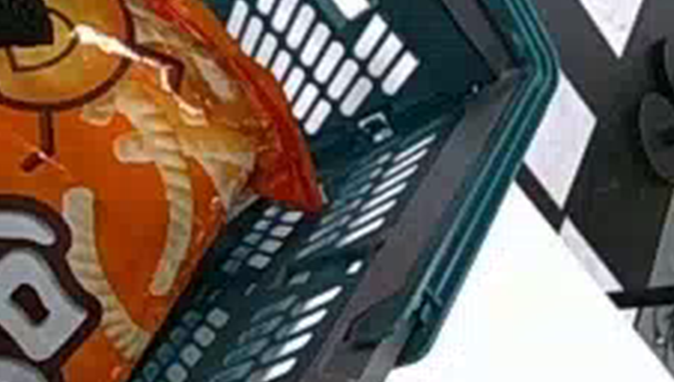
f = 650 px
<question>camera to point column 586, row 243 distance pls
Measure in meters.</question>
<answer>It's 1.946 m away.</answer>
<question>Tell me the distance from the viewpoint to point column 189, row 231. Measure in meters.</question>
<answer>0.233 m, roughly.</answer>
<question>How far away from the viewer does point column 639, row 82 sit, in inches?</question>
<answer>It's about 92.5 in away.</answer>
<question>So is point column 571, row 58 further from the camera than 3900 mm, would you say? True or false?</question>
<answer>False.</answer>
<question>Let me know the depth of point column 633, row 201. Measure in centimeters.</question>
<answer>Somewhere near 216.2 cm.</answer>
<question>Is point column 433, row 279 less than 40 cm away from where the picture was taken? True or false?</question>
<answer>True.</answer>
